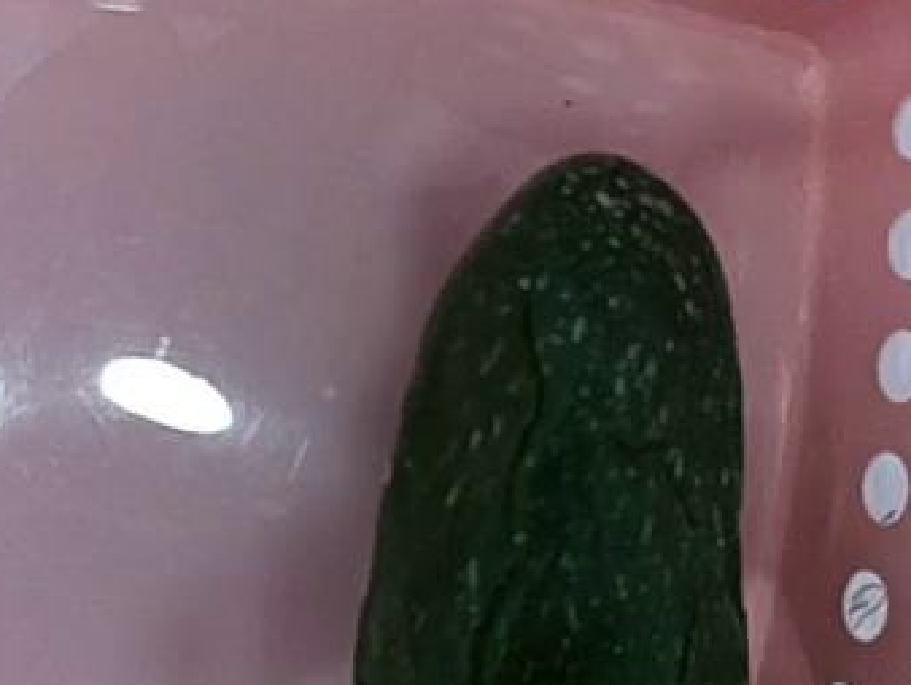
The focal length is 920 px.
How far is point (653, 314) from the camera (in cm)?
8.3
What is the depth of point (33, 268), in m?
0.10
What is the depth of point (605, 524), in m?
0.08
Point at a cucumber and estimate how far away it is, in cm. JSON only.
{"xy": [553, 637], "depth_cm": 7.8}
